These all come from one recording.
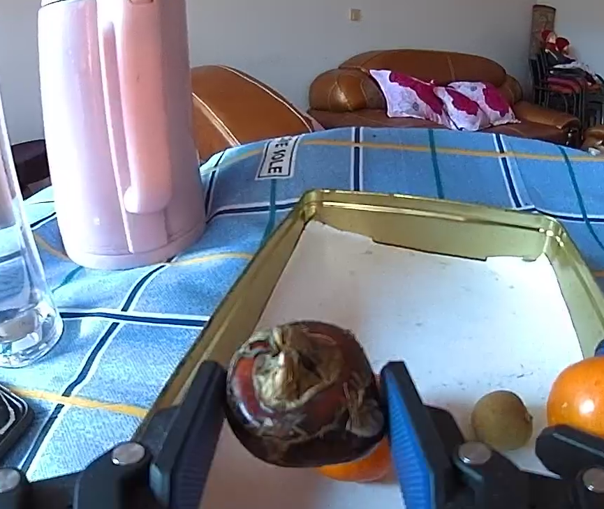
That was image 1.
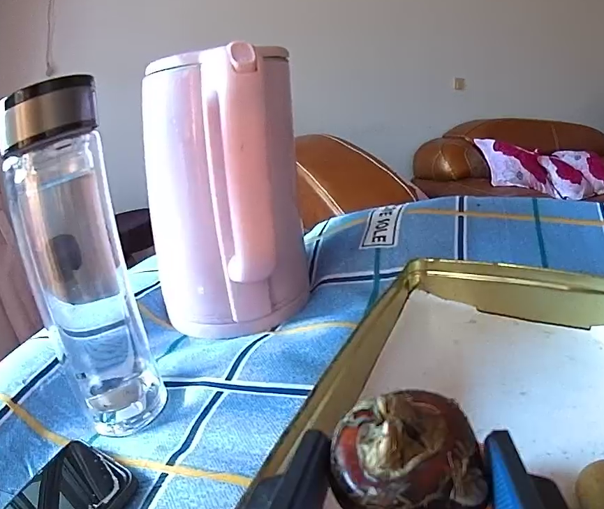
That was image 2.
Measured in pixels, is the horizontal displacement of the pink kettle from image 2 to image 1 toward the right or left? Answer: left
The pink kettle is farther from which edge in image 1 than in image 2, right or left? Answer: right
